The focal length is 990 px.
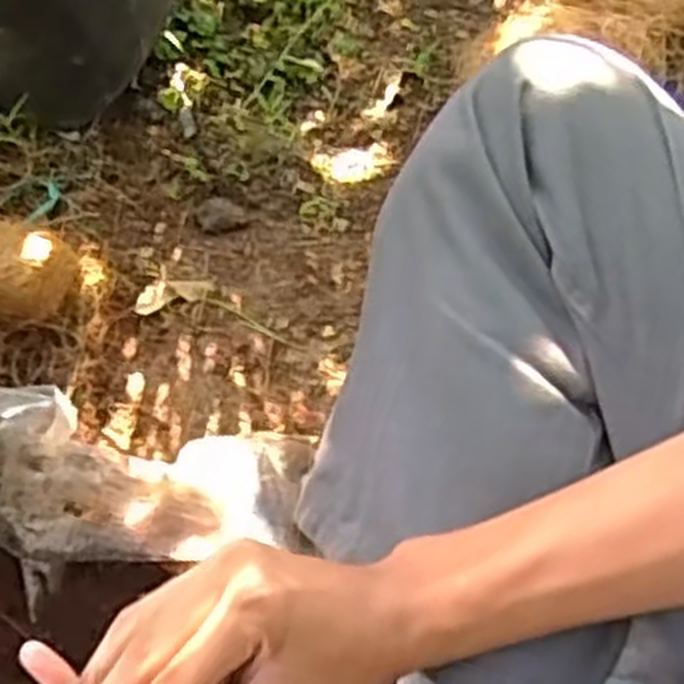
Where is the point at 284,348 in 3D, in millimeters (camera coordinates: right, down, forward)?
(-41, 3, 692)

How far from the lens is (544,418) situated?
19.13 inches

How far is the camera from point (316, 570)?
0.45 meters

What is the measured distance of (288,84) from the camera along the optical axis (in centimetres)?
80.1

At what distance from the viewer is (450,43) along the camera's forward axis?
823 mm

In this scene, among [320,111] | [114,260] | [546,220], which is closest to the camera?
[546,220]

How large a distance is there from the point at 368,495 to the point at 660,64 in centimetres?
40.9

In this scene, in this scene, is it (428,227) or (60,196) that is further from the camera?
(60,196)

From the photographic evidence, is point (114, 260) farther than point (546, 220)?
Yes

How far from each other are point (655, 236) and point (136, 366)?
1.196 ft

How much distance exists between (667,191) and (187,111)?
1.358 ft

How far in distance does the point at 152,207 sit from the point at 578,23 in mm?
350

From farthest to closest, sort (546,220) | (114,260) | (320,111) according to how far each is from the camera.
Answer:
(320,111) → (114,260) → (546,220)

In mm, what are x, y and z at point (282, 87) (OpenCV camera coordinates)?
(-50, -211, 799)

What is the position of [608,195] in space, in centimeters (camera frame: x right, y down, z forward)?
(12.6, -7.1, 47.5)

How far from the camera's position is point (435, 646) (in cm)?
44.5

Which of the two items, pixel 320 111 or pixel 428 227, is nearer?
pixel 428 227

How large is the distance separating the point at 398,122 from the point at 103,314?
0.28m

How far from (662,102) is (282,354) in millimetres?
304

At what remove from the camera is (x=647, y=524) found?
1.408 ft

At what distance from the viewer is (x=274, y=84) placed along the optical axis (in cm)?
79.8

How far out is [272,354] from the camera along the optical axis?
0.69 meters

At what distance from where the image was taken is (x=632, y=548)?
1.407ft
